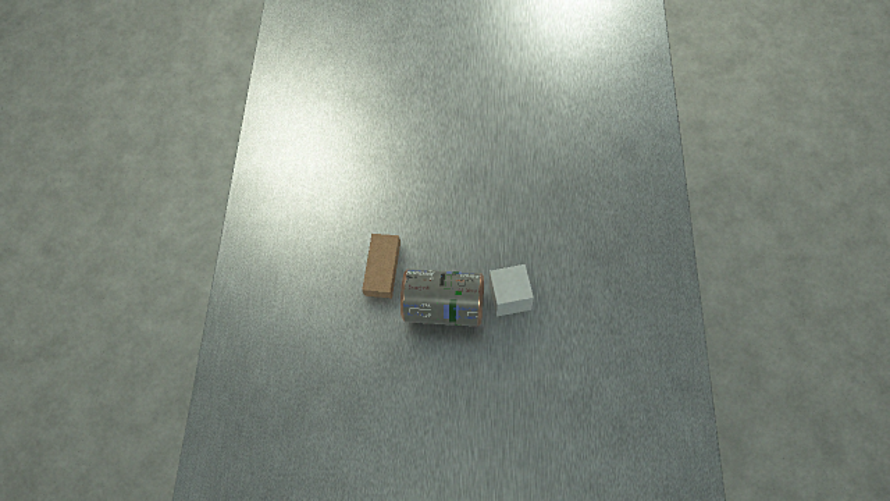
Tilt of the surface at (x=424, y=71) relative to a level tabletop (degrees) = 0
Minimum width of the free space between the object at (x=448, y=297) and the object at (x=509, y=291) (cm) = 0.8
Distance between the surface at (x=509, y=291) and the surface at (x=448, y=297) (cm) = 8.7
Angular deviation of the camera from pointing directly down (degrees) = 24
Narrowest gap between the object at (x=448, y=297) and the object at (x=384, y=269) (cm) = 2.1
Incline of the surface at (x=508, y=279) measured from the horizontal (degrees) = 0
